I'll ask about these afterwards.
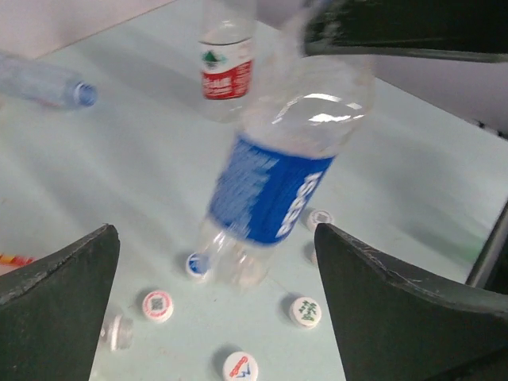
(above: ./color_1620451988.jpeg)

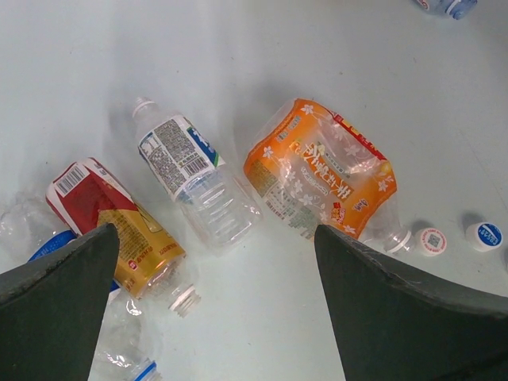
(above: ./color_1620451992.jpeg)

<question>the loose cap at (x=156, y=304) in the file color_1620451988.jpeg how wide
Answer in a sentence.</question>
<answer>The loose cap at (x=156, y=304) in the file color_1620451988.jpeg is roughly 0.032m across.</answer>
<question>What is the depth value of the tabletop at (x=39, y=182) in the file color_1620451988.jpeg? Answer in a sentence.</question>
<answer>The tabletop at (x=39, y=182) in the file color_1620451988.jpeg has a depth from the camera of 0.427m.</answer>
